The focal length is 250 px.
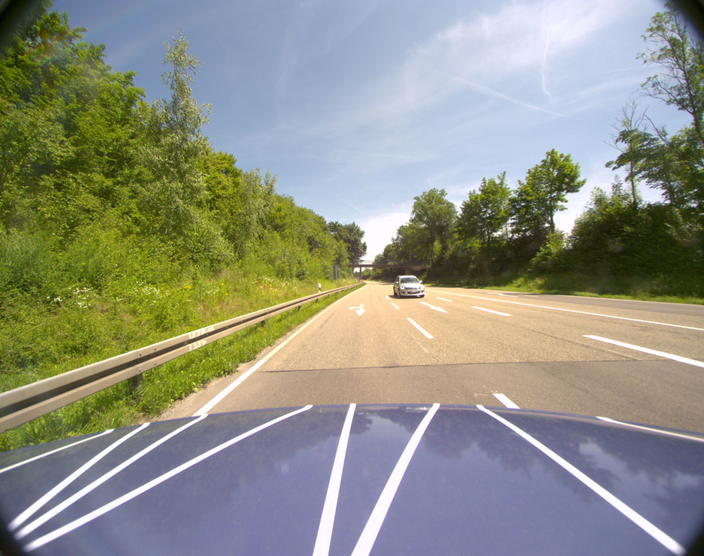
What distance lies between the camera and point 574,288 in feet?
66.9

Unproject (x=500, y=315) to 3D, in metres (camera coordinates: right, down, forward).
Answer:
(5.80, 1.37, 9.72)

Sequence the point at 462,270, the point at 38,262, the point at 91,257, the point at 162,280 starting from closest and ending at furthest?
the point at 38,262 < the point at 91,257 < the point at 162,280 < the point at 462,270

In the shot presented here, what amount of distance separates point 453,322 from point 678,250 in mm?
17559

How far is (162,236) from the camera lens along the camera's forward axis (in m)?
13.2

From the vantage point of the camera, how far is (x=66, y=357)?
188 inches

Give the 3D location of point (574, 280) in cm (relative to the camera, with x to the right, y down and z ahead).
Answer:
(1895, -6, 2124)

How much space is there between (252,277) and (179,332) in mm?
10490

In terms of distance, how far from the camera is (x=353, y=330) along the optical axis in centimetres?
791

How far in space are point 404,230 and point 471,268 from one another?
42.5 m

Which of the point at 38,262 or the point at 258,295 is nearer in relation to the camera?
the point at 38,262

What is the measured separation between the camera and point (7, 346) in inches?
166

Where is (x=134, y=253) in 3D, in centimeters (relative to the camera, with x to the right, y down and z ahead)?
(-910, -113, 1028)

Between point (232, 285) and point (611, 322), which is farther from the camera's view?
point (232, 285)

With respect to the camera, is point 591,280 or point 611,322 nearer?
point 611,322

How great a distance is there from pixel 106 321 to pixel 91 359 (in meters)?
2.05

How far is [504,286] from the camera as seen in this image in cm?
2839

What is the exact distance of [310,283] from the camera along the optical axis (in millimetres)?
29367

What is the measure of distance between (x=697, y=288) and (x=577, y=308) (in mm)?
8651

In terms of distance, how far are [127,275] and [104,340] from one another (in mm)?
4323

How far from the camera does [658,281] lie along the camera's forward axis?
50.0ft

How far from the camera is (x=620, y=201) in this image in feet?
72.0

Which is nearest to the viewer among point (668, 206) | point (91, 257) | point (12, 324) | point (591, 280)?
point (12, 324)
